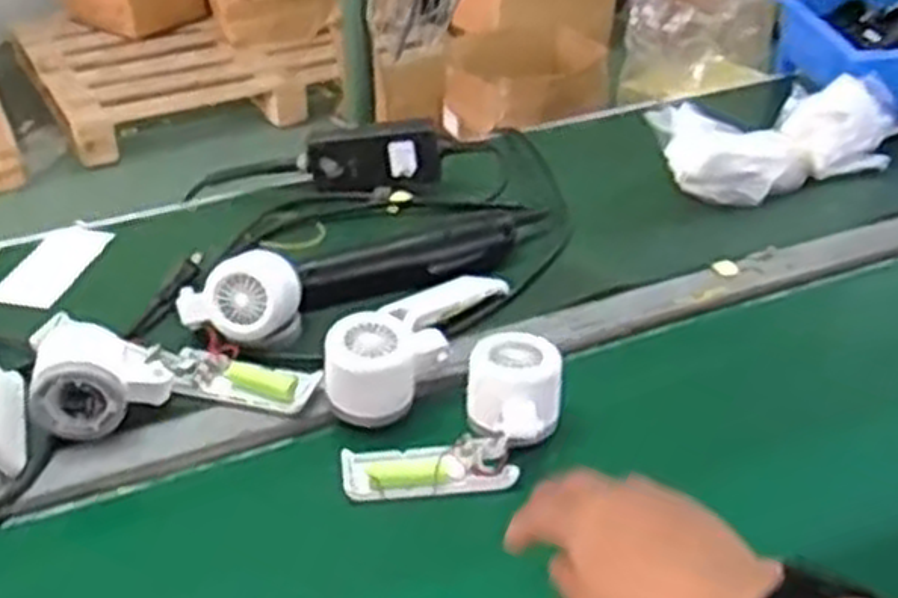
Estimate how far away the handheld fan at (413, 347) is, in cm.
74.9
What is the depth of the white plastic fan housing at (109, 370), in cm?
70.6
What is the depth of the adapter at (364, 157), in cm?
95.4
